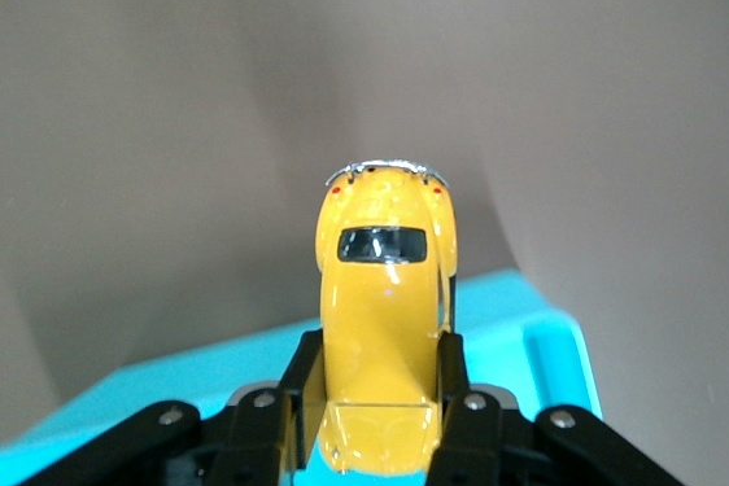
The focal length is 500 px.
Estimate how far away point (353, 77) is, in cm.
32.2
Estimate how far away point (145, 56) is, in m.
0.319
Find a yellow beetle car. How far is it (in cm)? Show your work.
Location: (384, 249)
Edges: (321, 317), (453, 317)
Size in pixels = 453 - 321 = 132 px
Physical size ~ 4.2 cm
Depth = focal length * physical size / size in pixels = 500 * 4.2 / 132 = 15.9 cm
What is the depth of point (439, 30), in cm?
31.9
